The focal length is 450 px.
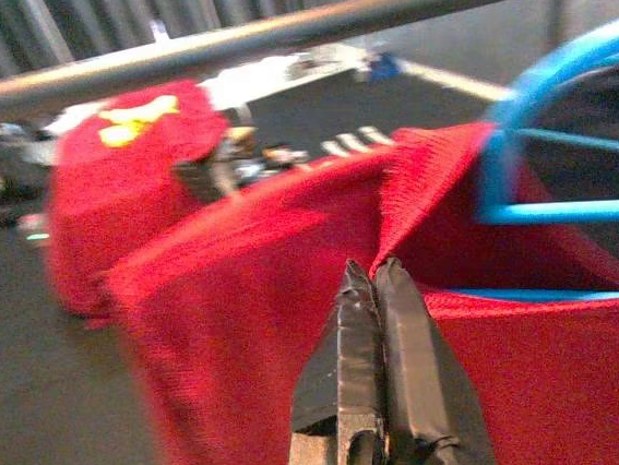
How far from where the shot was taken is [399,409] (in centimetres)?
6.3

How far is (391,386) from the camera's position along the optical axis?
67mm

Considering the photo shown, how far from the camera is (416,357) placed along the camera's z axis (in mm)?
70

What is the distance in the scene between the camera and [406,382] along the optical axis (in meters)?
0.07

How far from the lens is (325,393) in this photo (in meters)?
0.07

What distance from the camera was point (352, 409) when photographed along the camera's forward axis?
0.210 ft
